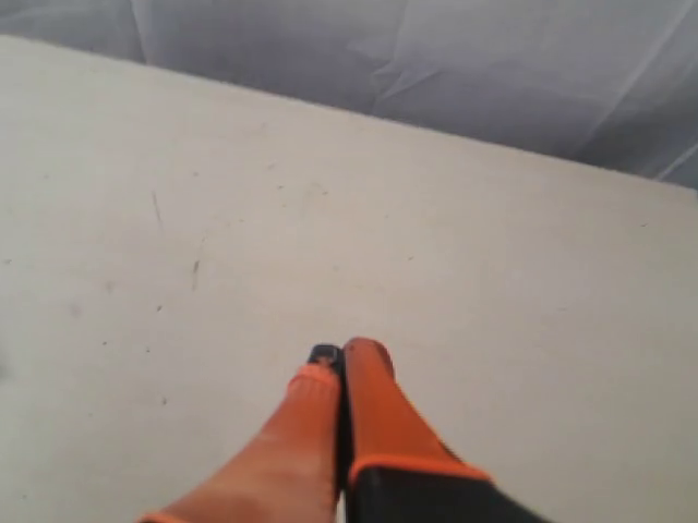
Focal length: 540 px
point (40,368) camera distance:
13.6 in
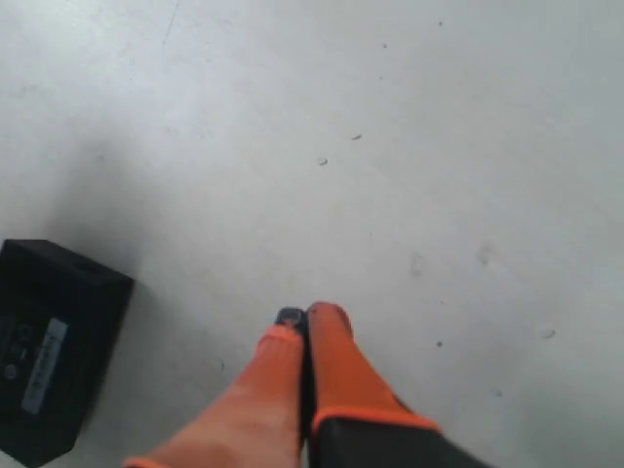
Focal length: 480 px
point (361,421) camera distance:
2.8 in
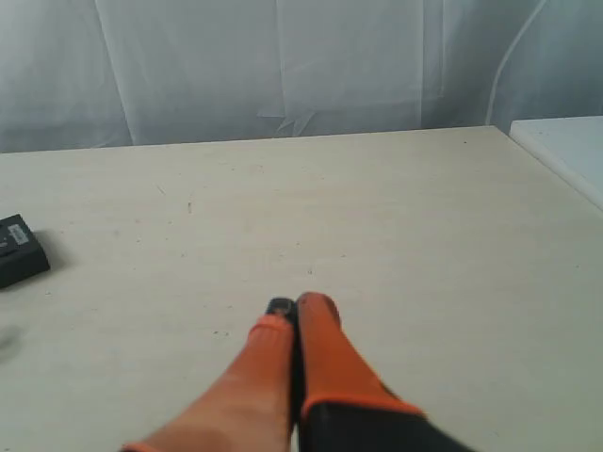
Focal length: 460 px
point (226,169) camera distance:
24.0 in
